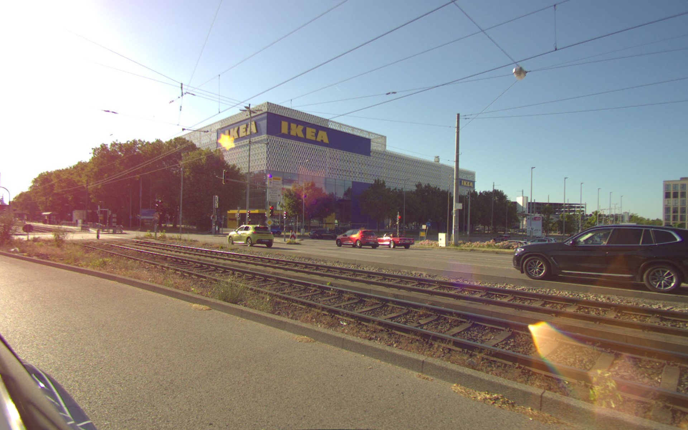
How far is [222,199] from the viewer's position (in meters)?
72.7

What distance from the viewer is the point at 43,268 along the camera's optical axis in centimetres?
1033

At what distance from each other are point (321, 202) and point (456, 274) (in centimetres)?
6704

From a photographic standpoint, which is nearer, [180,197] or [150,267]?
[150,267]

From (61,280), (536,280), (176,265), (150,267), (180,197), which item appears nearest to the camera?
(61,280)

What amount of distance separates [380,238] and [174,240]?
17145 millimetres

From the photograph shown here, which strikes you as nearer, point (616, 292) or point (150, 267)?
point (616, 292)

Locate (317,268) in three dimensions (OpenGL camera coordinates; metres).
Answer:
(-0.78, -1.97, -13.18)

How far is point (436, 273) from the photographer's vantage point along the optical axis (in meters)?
11.6

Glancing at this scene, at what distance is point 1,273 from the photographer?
9.62 m

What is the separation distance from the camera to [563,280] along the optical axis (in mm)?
9191

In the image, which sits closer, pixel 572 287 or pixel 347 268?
pixel 572 287

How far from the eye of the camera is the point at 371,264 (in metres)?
13.7

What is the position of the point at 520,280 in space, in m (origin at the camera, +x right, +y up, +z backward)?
(5.05, -1.79, -9.92)

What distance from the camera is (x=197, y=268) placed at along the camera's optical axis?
13.4m

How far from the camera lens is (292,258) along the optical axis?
16.4m

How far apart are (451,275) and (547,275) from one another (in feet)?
9.22

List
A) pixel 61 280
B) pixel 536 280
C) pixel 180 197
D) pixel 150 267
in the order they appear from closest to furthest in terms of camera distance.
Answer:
pixel 61 280 < pixel 536 280 < pixel 150 267 < pixel 180 197

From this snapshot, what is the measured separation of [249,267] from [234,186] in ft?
214

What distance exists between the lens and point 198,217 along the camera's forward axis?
72.8m

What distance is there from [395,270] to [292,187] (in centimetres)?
6819

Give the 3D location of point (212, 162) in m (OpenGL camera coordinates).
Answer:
(-24.98, 9.79, -70.85)

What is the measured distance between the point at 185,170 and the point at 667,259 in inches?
2887
